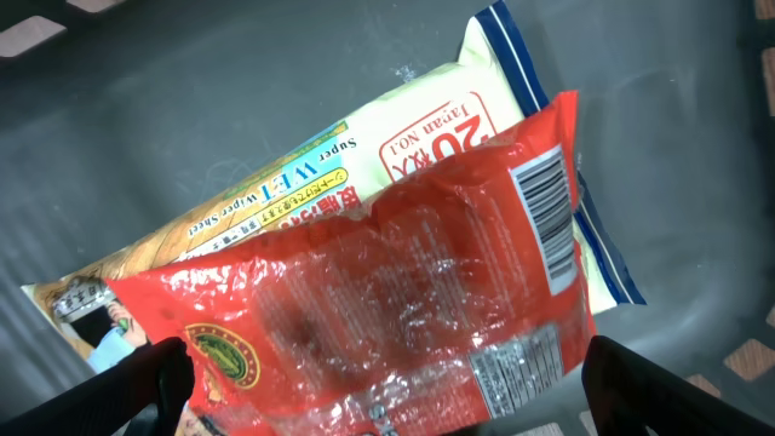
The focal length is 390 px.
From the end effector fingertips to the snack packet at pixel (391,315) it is 3.0 cm.
